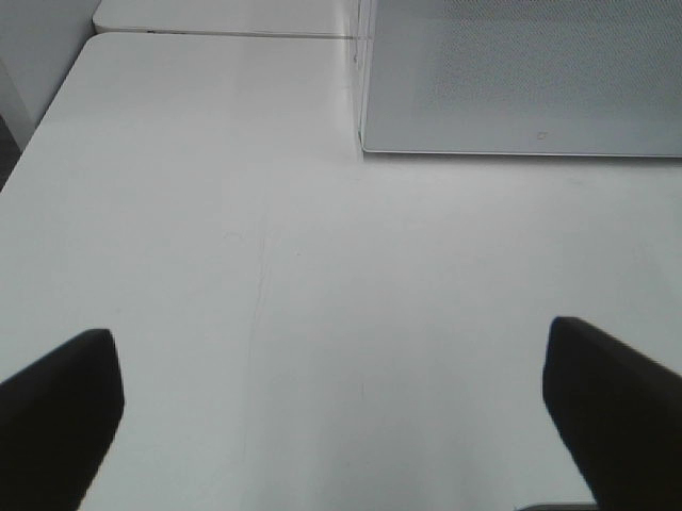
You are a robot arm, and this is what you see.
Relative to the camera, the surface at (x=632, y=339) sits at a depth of 41 cm.
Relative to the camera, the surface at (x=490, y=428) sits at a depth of 36 cm.
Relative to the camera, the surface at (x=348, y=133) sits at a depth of 57 cm.
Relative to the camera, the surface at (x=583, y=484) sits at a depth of 34 cm.
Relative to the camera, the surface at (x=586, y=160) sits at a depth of 55 cm.
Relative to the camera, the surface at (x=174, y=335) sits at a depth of 41 cm.
